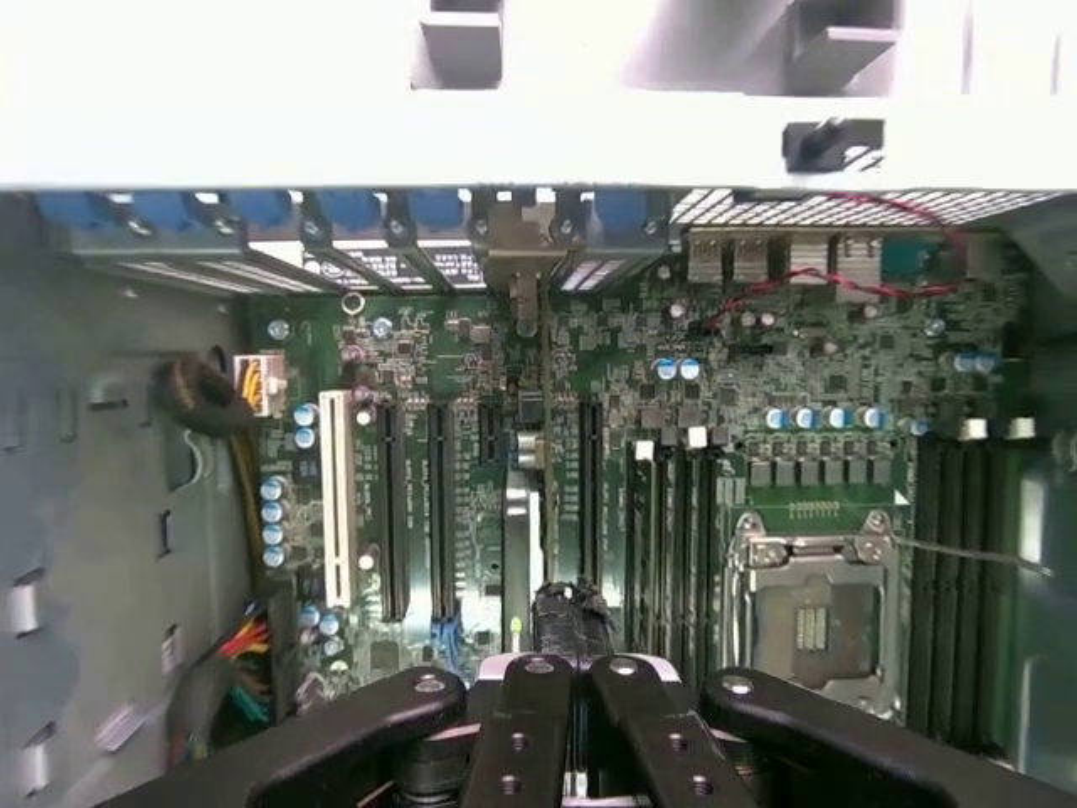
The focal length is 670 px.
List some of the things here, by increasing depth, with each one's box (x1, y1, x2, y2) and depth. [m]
white PCI slot: [318, 391, 358, 608]; 0.258 m
blue capacitor: [294, 428, 316, 449]; 0.262 m
blue capacitor: [293, 402, 318, 428]; 0.262 m
blue capacitor: [261, 502, 284, 525]; 0.263 m
blue capacitor: [259, 476, 286, 502]; 0.263 m
blue capacitor: [655, 359, 678, 380]; 0.265 m
black RAM slot: [579, 402, 602, 586]; 0.265 m
blue capacitor: [298, 603, 321, 628]; 0.269 m
blue capacitor: [318, 613, 340, 636]; 0.269 m
blue capacitor: [764, 407, 789, 429]; 0.270 m
black RAM slot: [375, 406, 411, 623]; 0.270 m
black RAM slot: [427, 404, 458, 619]; 0.272 m
black RAM slot: [670, 446, 695, 678]; 0.277 m
black RAM slot: [907, 436, 946, 734]; 0.279 m
silver CPU socket: [722, 510, 900, 717]; 0.281 m
black RAM slot: [929, 443, 966, 739]; 0.285 m
black RAM slot: [946, 444, 989, 749]; 0.287 m

